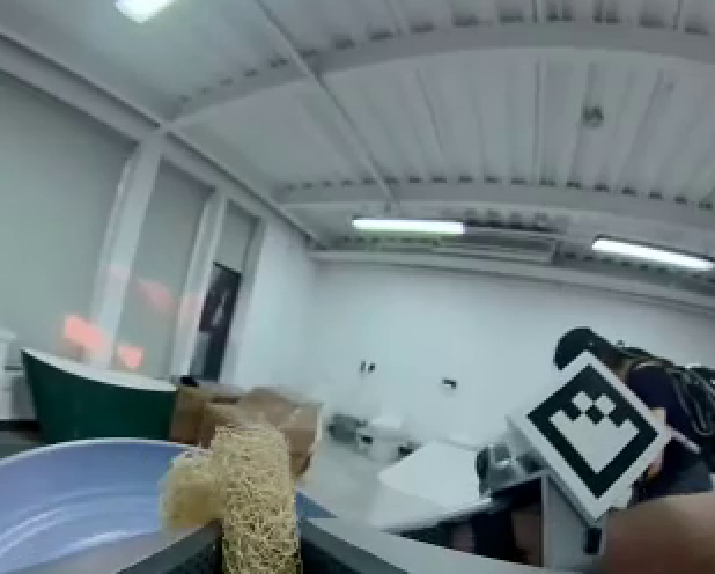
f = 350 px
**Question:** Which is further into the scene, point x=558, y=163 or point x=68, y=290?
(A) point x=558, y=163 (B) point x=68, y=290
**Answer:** A

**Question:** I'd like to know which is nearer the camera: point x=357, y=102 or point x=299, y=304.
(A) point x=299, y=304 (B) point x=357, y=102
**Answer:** B

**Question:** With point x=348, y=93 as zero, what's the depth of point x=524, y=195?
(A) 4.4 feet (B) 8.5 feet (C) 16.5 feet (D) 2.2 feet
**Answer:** D

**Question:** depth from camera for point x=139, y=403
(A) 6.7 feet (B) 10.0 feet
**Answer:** A

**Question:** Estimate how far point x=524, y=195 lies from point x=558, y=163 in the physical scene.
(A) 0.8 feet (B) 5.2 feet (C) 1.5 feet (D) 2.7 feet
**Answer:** C

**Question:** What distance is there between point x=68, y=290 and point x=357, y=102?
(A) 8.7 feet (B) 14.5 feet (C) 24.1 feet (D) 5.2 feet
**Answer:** A

